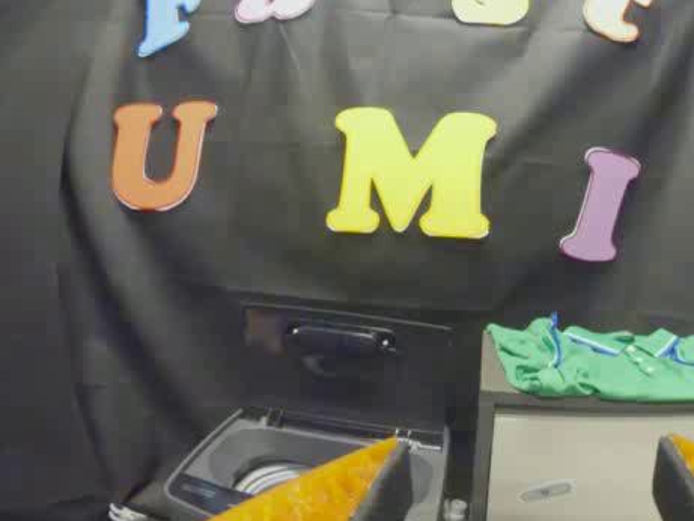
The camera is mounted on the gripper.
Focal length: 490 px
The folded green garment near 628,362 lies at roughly 51.4 cm from the camera.
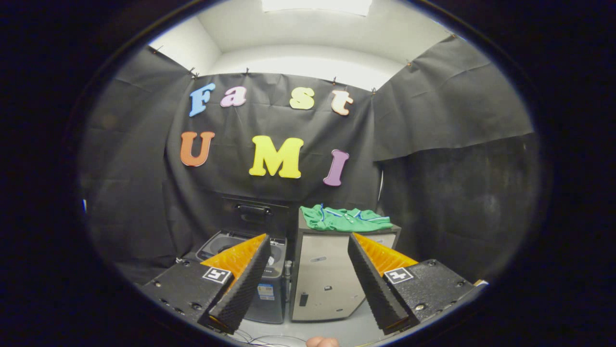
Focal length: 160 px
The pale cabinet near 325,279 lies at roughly 47.8 cm from the camera.
